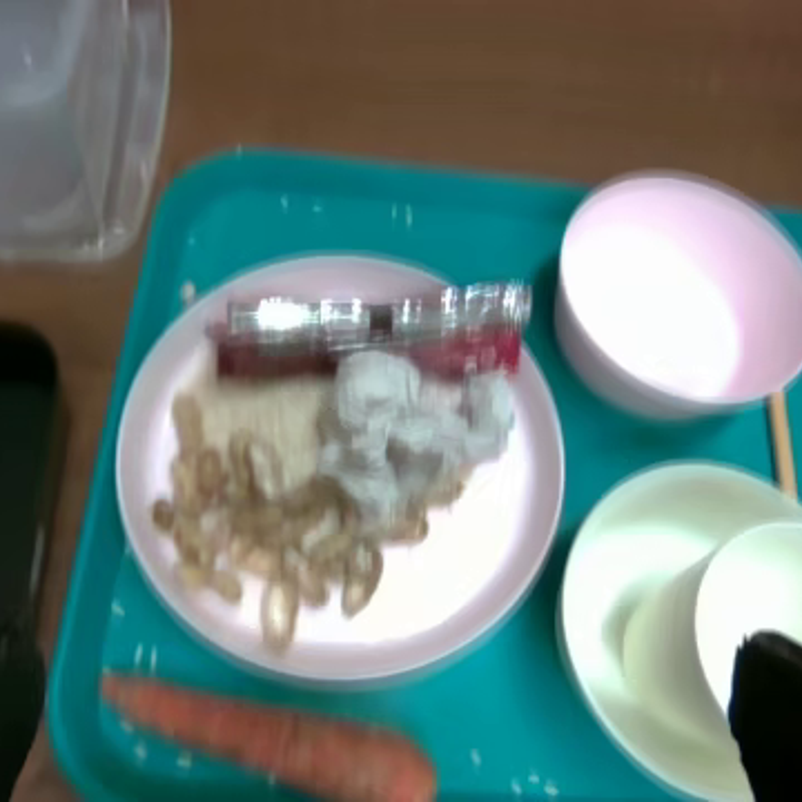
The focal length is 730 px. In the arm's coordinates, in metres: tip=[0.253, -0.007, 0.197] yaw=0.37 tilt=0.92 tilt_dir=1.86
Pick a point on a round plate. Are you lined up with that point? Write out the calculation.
Round plate: pixel (460, 578)
Spot straight below the gripper: (330, 720)
Gap right in the picture ~ 0.052 m
Gap up in the picture ~ 0.056 m
Picture right, in the arm's axes = (cos(yaw), sin(yaw)) = (cos(0.37), sin(0.37)) = (0.932, 0.362)
Picture up, in the arm's axes = (-sin(yaw), cos(yaw)) = (-0.362, 0.932)
Move = gap right * picture right + gap up * picture up = 0.052 * (0.932, 0.362) + 0.056 * (-0.362, 0.932) = (0.028, 0.071) m
Target = tip + move = (0.253, -0.007) + (0.028, 0.071) = (0.281, 0.064) m
Length of the move = sqrt(0.028**2 + 0.071**2) = 0.076 m
Lined up (within 0.02 m)? 0.076 >= 0.02, so no
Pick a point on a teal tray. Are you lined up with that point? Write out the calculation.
Teal tray: pixel (261, 208)
Spot straight below the gripper: (330, 720)
Gap right in the picture ~ -0.046 m
Gap up in the picture ~ 0.241 m
Picture right, in the arm's axes = (cos(yaw), sin(yaw)) = (cos(0.37), sin(0.37)) = (0.932, 0.362)
Picture up, in the arm's axes = (-sin(yaw), cos(yaw)) = (-0.362, 0.932)
Move = gap right * picture right + gap up * picture up = -0.046 * (0.932, 0.362) + 0.241 * (-0.362, 0.932) = (-0.130, 0.208) m
Target = tip + move = (0.253, -0.007) + (-0.130, 0.208) = (0.123, 0.201) m
Length of the move = sqrt((-0.130)**2 + 0.208**2) = 0.245 m
Lined up (within 0.02 m)? 0.245 >= 0.02, so no
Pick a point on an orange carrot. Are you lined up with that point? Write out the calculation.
Orange carrot: pixel (346, 760)
Spot straight below the gripper: (330, 720)
Gap right in the picture ~ 0.006 m
Gap up in the picture ~ -0.013 m
Picture right, in the arm's axes = (cos(yaw), sin(yaw)) = (cos(0.37), sin(0.37)) = (0.932, 0.362)
Picture up, in the arm's axes = (-sin(yaw), cos(yaw)) = (-0.362, 0.932)
Move = gap right * picture right + gap up * picture up = 0.006 * (0.932, 0.362) + (-0.013) * (-0.362, 0.932) = (0.010, -0.010) m
Target = tip + move = (0.253, -0.007) + (0.010, -0.010) = (0.263, -0.017) m
Length of the move = sqrt(0.010**2 + (-0.010)**2) = 0.014 m
Lined up (within 0.02 m)? 0.014 < 0.02, so yes
